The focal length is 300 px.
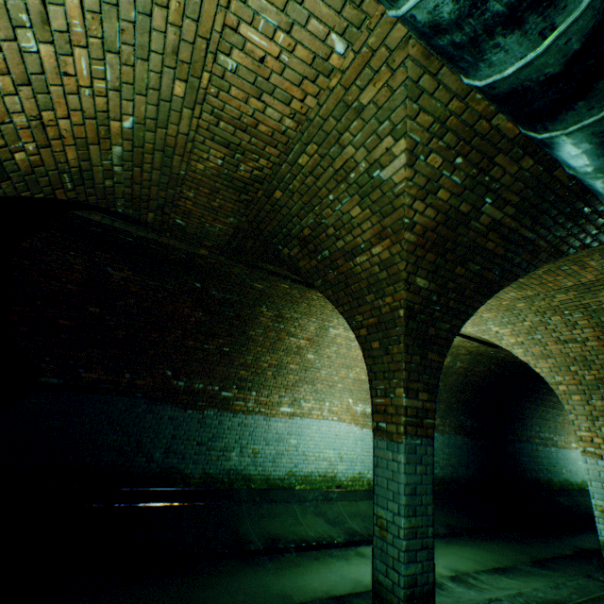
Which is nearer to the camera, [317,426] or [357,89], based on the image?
[357,89]

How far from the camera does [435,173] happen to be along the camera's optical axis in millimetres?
2670

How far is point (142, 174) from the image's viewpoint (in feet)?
11.0

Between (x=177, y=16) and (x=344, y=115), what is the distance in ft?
4.35

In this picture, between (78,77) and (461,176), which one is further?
(461,176)

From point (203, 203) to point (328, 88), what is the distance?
2.19 meters

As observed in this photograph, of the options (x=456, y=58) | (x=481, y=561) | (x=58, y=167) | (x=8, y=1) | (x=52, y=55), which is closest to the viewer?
(x=456, y=58)

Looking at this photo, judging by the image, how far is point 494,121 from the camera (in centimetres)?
239

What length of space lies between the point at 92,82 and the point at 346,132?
1989mm

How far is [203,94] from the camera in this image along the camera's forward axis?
2533 millimetres

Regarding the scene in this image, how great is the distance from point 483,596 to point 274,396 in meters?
5.08

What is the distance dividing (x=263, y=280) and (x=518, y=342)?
5414 millimetres

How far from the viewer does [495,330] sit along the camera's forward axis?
21.2 ft

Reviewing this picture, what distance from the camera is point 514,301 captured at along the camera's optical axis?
561 cm

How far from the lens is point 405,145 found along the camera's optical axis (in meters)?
2.48

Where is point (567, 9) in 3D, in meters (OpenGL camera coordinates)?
(0.94, 1.04, -1.07)

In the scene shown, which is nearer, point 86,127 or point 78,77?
point 78,77

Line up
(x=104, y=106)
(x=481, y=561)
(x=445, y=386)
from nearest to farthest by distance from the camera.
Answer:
1. (x=104, y=106)
2. (x=481, y=561)
3. (x=445, y=386)

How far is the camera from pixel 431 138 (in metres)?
2.46

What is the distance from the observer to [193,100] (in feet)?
8.45

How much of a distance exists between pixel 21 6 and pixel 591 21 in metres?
2.77

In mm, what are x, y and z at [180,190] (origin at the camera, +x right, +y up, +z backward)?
(-1496, 1379, -3725)

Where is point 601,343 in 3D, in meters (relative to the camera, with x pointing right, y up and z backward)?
(5.24, -0.73, -5.28)
